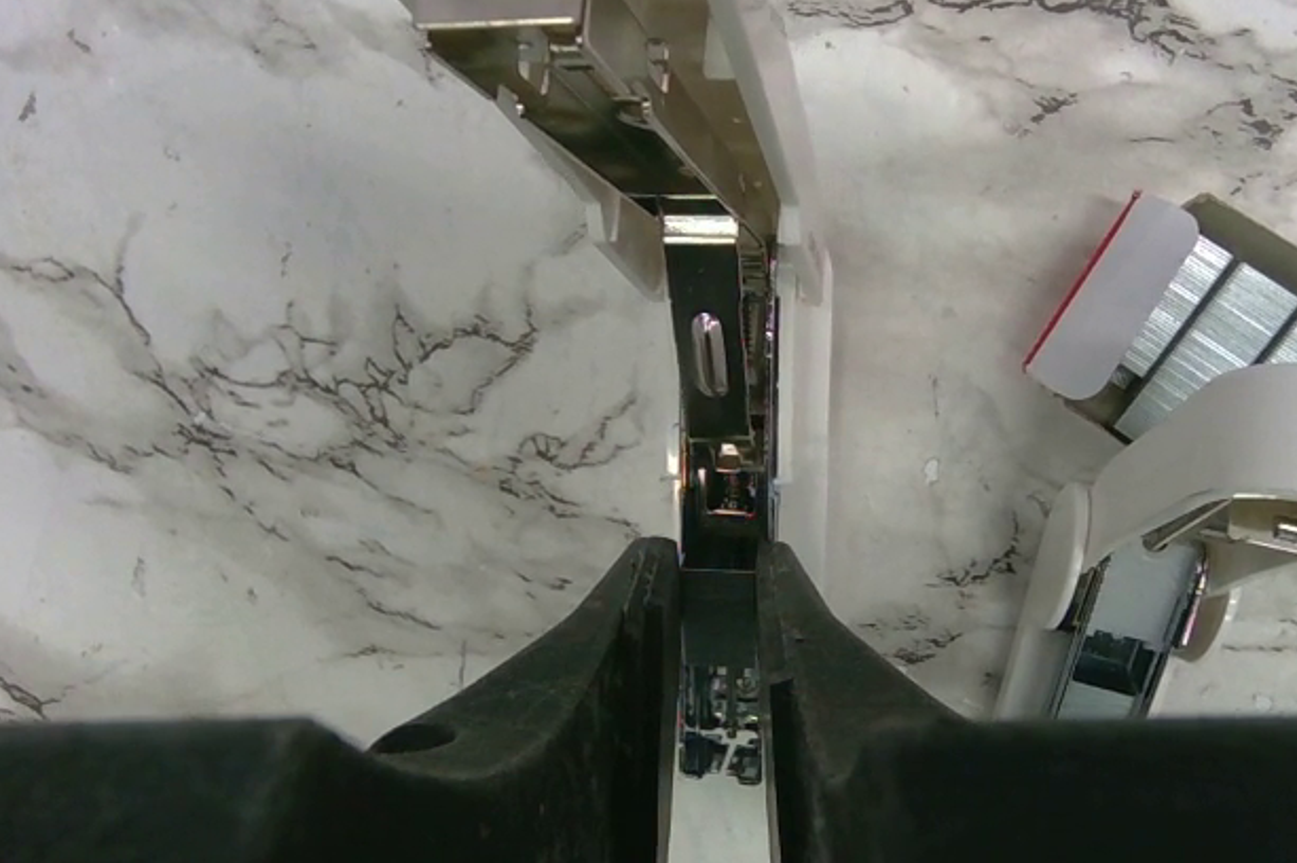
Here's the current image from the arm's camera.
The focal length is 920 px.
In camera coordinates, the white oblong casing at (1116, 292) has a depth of 14 cm.
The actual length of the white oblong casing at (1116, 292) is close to 3 cm.
